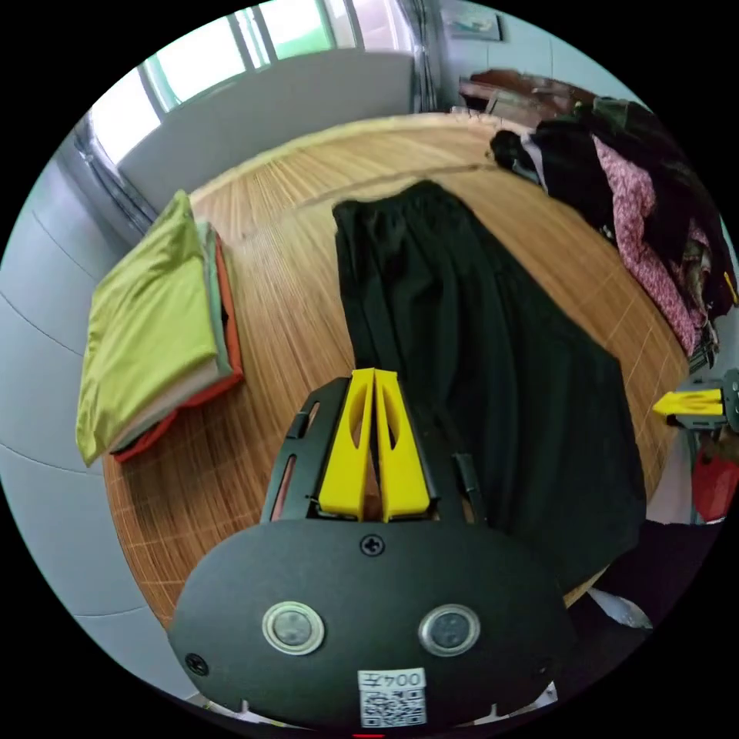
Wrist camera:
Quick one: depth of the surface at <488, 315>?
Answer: 22.0 centimetres.
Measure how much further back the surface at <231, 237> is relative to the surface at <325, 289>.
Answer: 8.6 centimetres.
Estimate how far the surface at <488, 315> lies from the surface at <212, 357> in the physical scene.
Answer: 30.0 centimetres.
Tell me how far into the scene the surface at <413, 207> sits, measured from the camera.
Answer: 26.2 centimetres.
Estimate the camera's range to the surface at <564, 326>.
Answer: 20.6 centimetres.
